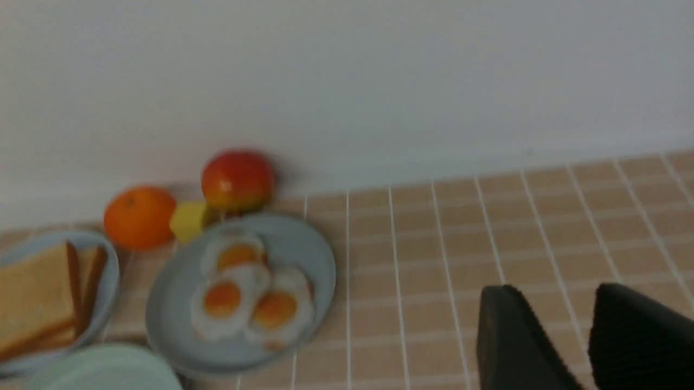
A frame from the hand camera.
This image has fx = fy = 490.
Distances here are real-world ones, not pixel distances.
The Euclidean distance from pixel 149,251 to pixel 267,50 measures 11 in.
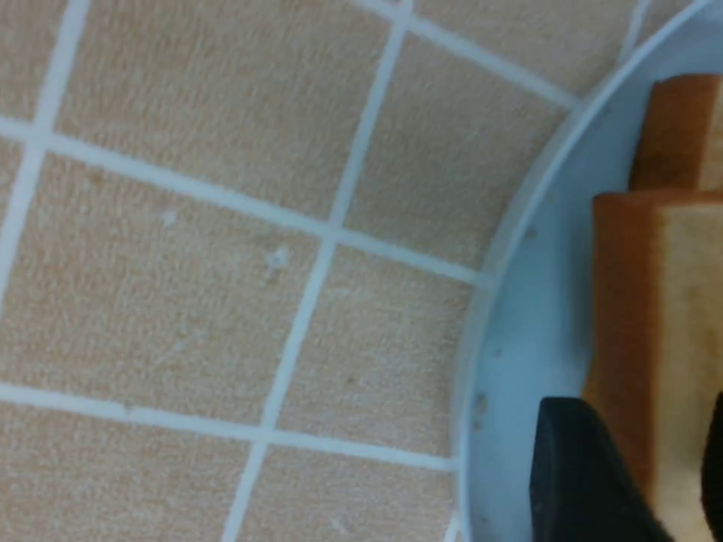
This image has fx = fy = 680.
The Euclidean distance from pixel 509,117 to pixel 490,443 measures 3 in.
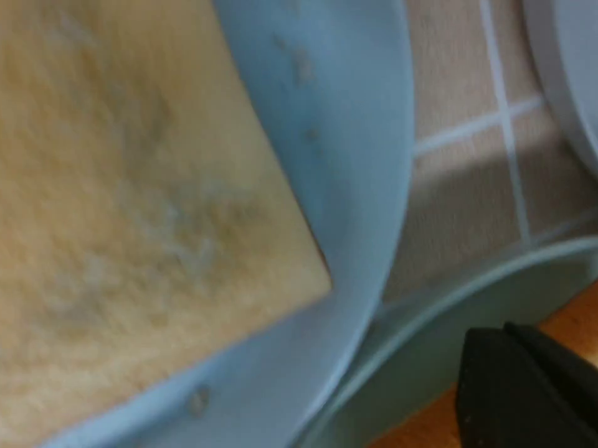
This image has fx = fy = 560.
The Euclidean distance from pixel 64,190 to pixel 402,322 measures 4 in.
